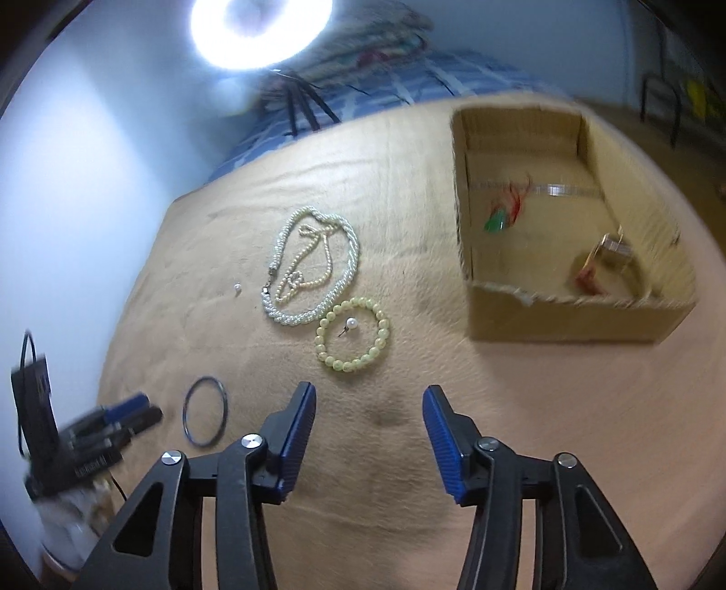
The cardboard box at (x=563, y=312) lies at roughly 12 cm from the camera.
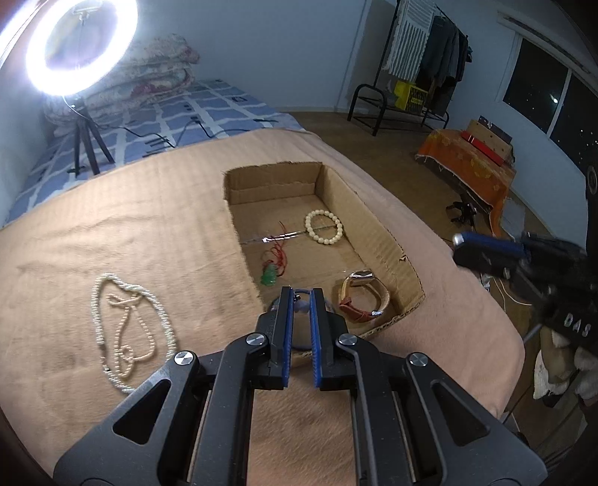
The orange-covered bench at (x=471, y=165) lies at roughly 116 cm from the camera.
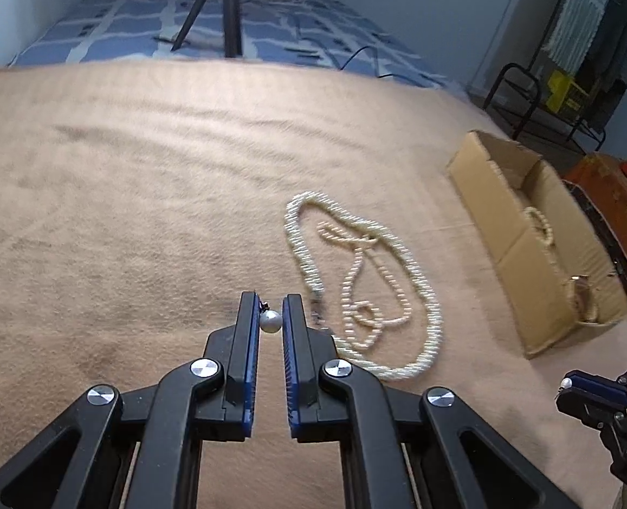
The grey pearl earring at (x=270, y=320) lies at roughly 12 cm from the camera.
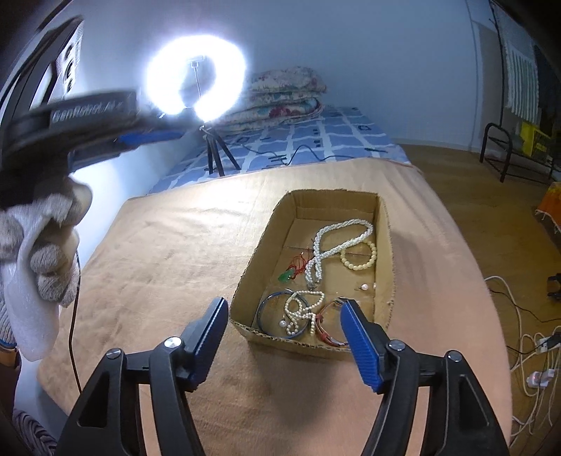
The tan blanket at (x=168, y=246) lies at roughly 44 cm from the camera.
